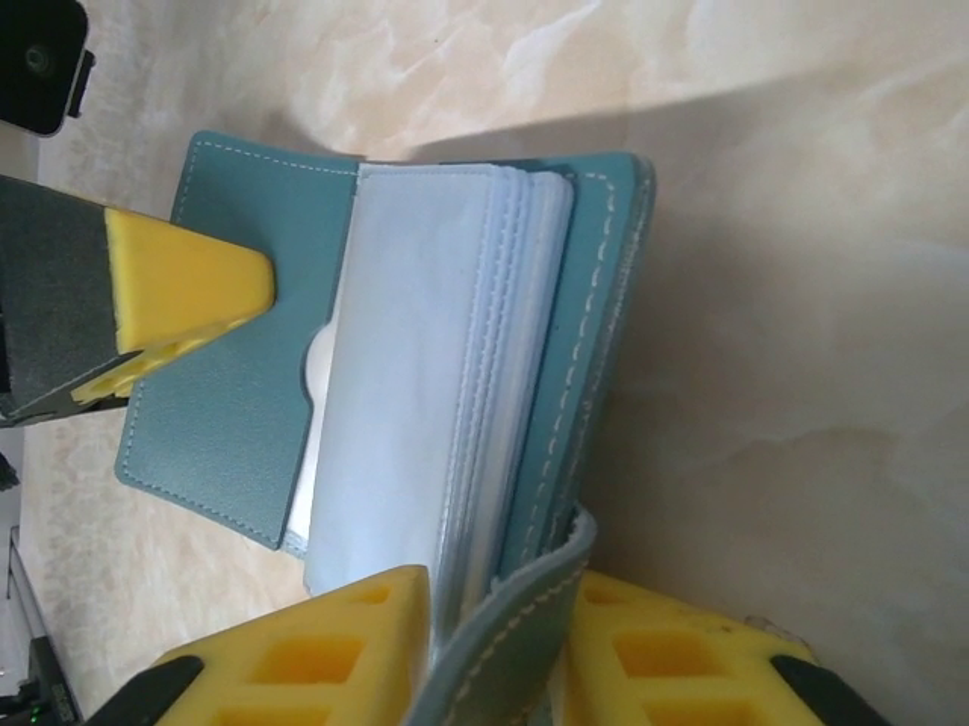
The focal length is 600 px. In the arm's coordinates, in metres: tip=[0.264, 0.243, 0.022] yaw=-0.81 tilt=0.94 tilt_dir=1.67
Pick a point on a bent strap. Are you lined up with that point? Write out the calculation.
Bent strap: at (523, 620)
Where the gripper would land, going straight down: (488, 594)
Error right in the image ~ 0.022 m
Error up in the image ~ 0.004 m
Image right, in the arm's axes = (cos(yaw), sin(yaw)) = (cos(-0.81), sin(-0.81)) = (0.689, -0.724)
Image up, in the arm's axes = (-sin(yaw), cos(yaw)) = (0.724, 0.689)
Move = error right * image right + error up * image up = 0.022 * (0.689, -0.724) + 0.004 * (0.724, 0.689) = (0.018, -0.013) m
Goal = tip + move = (0.264, 0.243) + (0.018, -0.013) = (0.282, 0.230) m
Distance to move = sqrt(0.018**2 + (-0.013)**2) = 0.022 m
Lined up (within 0.02 m)? 0.022 >= 0.02, so no
